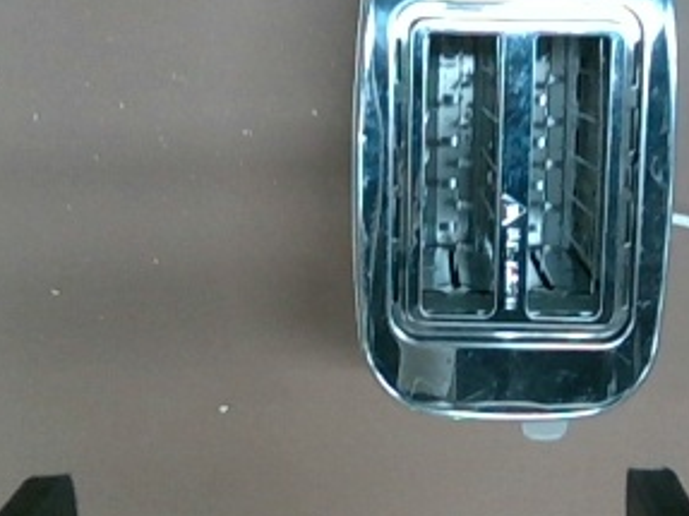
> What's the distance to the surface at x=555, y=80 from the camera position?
46.3 cm
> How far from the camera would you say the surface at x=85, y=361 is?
67.5 cm
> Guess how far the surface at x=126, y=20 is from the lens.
61.9 cm
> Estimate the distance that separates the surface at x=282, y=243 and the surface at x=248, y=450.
15.0 cm
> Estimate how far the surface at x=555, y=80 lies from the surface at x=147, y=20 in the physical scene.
29.3 cm
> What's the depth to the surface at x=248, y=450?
68.0 cm
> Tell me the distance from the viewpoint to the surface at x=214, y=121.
62.9 cm
